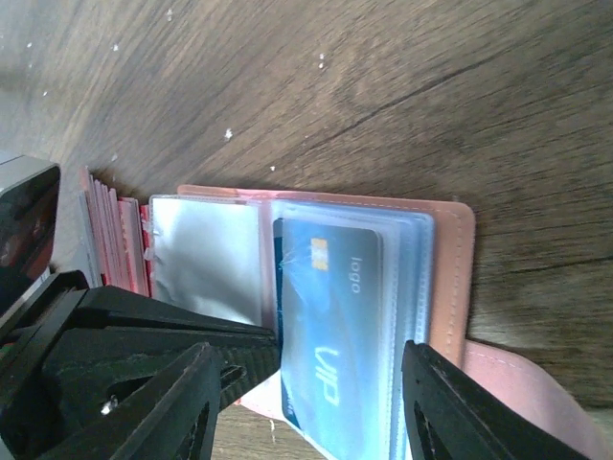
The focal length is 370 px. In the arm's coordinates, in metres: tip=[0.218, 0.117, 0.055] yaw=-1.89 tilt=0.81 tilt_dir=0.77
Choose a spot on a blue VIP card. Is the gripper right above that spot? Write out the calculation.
Blue VIP card: at (330, 264)
Spot straight below the gripper: (373, 334)
Offset right in the image ≈ -0.017 m
Offset up in the image ≈ 0.021 m
Image right, in the arm's axes = (cos(yaw), sin(yaw)) = (cos(-1.89), sin(-1.89)) = (-0.314, -0.949)
Image up, in the arm's axes = (-sin(yaw), cos(yaw)) = (0.949, -0.314)
Move = offset right × image right + offset up × image up = -0.017 × (-0.314, -0.949) + 0.021 × (0.949, -0.314) = (0.025, 0.010) m
Goal = tip + move = (0.218, 0.117) + (0.025, 0.010) = (0.243, 0.127) m
Distance to move = √(0.025² + 0.010²) = 0.027 m
Lined up (within 0.02 m)? 0.027 ≥ 0.02, so no
